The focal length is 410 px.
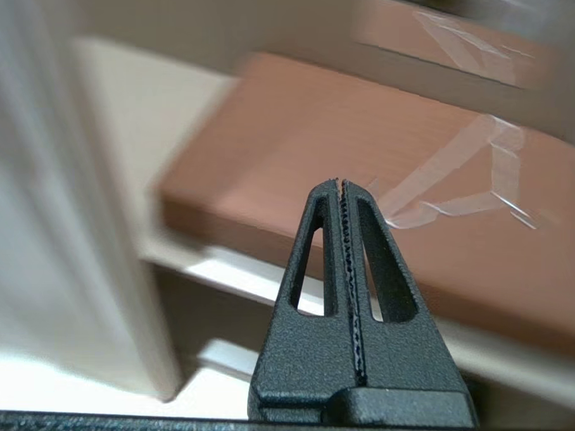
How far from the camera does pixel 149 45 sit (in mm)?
942

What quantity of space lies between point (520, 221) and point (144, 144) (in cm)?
67.1

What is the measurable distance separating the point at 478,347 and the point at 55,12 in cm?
62.0

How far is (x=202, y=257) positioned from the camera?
0.629 meters

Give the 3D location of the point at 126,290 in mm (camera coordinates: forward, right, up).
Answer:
(517, -204, -95)

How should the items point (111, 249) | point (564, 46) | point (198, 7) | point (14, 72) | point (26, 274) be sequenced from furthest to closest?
1. point (198, 7)
2. point (564, 46)
3. point (26, 274)
4. point (111, 249)
5. point (14, 72)

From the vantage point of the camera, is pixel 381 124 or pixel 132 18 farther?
pixel 132 18

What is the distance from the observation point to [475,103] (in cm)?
79.5

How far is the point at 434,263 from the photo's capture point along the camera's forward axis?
0.557m

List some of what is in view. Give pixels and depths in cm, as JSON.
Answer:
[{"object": "brown bench cushion", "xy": [398, 158], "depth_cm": 67.9}]

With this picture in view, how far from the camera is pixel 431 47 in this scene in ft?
2.556

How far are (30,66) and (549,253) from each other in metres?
0.657

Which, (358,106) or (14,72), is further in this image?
(358,106)

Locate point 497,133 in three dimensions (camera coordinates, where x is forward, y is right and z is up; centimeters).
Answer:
(75.4, 39.2, 15.3)

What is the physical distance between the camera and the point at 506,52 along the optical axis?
0.768 meters

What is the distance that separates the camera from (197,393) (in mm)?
899

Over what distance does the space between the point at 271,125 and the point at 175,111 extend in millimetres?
260

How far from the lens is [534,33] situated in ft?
2.390
